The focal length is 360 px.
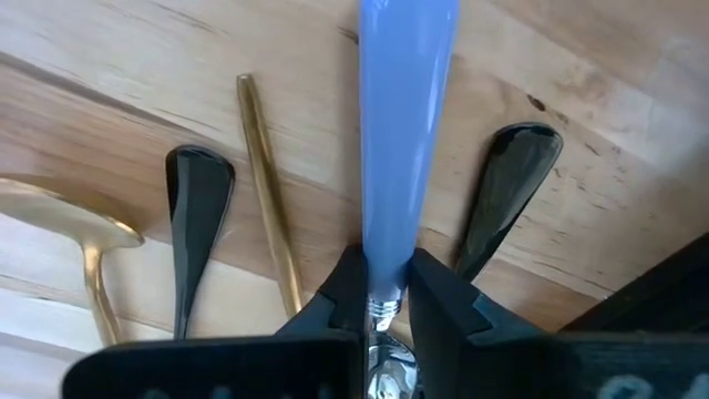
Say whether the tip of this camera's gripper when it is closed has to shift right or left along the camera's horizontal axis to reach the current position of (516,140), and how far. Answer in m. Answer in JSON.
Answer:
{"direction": "right", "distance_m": 0.026}

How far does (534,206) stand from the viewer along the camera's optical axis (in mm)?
97

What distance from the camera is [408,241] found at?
0.320 feet

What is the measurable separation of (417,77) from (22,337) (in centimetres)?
19.8

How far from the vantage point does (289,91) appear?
81mm

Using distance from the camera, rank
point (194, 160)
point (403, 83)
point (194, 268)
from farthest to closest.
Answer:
point (194, 268), point (194, 160), point (403, 83)

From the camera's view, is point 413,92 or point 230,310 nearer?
point 413,92

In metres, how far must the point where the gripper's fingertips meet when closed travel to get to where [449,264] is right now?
0.017

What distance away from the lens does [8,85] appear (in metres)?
0.085

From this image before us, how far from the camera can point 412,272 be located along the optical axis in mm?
92

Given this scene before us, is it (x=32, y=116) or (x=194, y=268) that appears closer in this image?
(x=32, y=116)

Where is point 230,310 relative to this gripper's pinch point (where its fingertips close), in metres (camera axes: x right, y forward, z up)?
(-0.059, 0.024, -0.023)

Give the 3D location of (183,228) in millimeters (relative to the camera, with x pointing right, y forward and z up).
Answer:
(-53, 107, -9)

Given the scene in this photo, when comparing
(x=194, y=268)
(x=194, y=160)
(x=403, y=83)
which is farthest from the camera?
(x=194, y=268)

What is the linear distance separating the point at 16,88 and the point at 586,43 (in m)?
0.129

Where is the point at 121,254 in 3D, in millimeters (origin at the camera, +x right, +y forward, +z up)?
(-80, 118, -18)

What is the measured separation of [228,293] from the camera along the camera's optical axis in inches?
4.99

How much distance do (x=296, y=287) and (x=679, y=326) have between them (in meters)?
0.116

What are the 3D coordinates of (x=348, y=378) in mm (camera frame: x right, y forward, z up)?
(-1, 41, -21)

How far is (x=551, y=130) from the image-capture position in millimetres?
83

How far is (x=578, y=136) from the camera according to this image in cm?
8.4

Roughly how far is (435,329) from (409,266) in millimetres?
23

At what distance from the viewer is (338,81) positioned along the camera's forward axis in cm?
7.9

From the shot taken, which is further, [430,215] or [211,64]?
[430,215]

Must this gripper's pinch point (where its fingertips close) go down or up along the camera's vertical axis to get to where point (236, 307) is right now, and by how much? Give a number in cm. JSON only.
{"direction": "down", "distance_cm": 2.1}

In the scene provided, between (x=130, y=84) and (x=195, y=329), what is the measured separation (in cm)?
9.9
